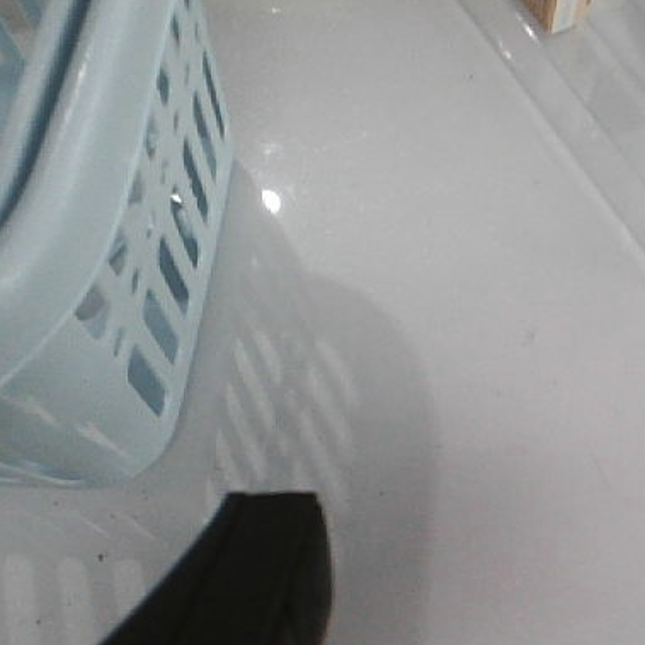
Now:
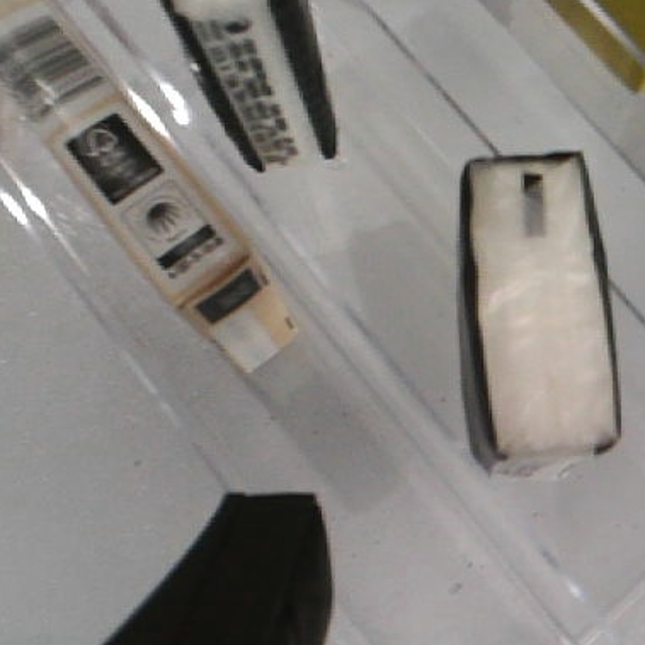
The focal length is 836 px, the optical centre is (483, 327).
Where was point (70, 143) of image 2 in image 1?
out of view
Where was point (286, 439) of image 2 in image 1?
[569, 83]
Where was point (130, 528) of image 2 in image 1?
[458, 115]
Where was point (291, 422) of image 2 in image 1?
[574, 73]
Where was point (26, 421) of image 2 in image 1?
[395, 43]
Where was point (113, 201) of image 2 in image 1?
out of view
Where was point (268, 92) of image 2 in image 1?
out of view
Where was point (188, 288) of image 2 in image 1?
out of view
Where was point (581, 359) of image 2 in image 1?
out of view
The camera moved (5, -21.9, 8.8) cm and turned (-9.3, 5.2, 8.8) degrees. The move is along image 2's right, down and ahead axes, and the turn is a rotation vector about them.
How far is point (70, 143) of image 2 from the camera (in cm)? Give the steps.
In image 1: out of view, so can't triangulate
Estimated depth ≈ 21.3 cm
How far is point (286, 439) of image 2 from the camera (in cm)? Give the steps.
In image 1: (569, 83)
Lens distortion: small
With the camera's turn undone = (569, 83) rotated by (9.3, -5.2, -8.8) degrees = (445, -77)
Parallax in y = -77 - 439 = -516 px
Pixels from centre = -77 - 327 = -404 px
Depth = (focal length * move down - pixels from centre * move ahead) / parallax = (836 * (-21.9) - (-404) * 8.8) / (-516) = (-18308.4 - (-3555.2)) / (-516) = -14753.2 / (-516) = 28.6 cm
